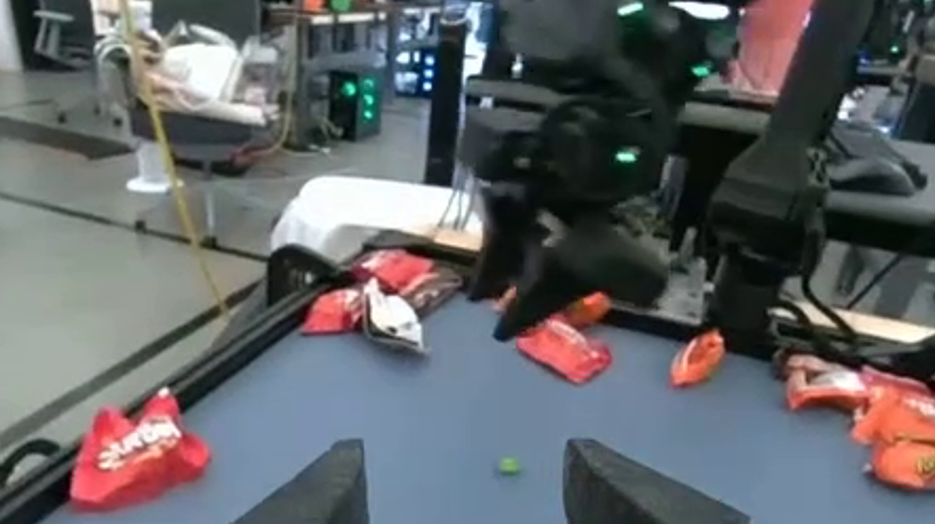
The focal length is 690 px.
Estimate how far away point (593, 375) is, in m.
0.565
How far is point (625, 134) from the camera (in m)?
0.369
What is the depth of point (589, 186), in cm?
37.8
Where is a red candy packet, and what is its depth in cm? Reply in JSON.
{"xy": [147, 455], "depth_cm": 39.5}
